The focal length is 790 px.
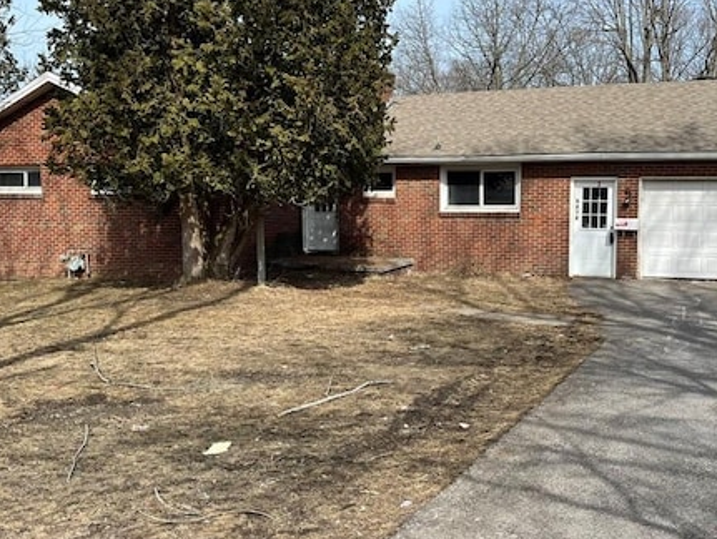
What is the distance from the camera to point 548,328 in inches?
359

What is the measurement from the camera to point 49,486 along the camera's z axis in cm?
438

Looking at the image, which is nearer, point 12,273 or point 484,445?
point 484,445

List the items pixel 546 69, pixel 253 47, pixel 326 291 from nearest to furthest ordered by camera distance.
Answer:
pixel 253 47 → pixel 326 291 → pixel 546 69

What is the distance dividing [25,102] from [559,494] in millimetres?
14696

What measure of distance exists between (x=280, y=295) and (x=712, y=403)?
23.6 feet

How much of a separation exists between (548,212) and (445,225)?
81.6 inches

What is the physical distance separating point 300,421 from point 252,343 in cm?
303

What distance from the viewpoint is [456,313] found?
10341mm

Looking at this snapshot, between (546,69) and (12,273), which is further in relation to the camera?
(546,69)

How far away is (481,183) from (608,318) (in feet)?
19.3

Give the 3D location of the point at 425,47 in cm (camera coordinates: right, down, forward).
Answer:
(302, -1005, 3516)

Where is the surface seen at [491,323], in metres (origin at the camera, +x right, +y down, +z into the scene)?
(1.63, 0.66, 9.53)

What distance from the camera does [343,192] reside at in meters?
12.1

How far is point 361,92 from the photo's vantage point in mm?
10664

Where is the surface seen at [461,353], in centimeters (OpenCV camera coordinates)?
(102, 83, 771)

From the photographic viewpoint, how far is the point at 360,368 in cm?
709

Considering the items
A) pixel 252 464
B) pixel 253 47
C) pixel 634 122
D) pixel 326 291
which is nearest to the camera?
pixel 252 464

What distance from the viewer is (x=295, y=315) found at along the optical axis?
402 inches

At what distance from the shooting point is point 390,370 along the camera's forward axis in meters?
7.01

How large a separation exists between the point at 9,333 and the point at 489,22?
2812 cm

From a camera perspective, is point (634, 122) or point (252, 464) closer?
point (252, 464)

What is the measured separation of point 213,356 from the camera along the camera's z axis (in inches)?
306
